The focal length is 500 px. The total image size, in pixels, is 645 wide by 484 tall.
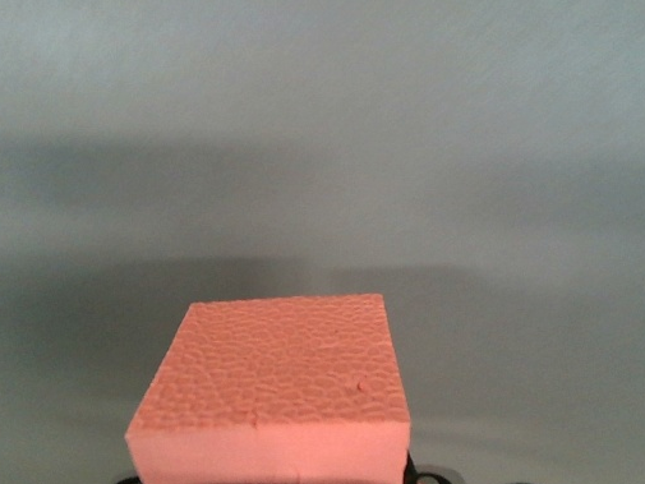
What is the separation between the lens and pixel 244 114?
0.215m

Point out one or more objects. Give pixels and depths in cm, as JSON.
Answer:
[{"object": "orange block", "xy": [275, 390], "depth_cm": 11.3}]

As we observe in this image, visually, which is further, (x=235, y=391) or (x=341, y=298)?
(x=341, y=298)

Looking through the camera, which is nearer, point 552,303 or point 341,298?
point 341,298

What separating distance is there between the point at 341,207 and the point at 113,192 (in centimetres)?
10.5

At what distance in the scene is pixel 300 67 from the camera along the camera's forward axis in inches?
8.29

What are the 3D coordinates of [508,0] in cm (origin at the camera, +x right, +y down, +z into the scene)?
(7.6, -9.8, 20.2)

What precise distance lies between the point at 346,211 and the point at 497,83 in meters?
0.085

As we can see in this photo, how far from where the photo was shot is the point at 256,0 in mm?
203

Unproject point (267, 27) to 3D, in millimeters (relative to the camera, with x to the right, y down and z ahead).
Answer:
(-23, -88, 206)

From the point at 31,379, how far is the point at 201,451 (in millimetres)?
200

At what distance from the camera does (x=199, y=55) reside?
210 millimetres

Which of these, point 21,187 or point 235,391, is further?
point 21,187

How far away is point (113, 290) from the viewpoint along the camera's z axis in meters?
0.240

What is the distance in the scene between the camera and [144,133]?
0.219 m

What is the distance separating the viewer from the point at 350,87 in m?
0.215

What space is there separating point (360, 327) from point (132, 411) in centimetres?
17.6

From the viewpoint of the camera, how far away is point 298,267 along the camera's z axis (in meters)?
0.237
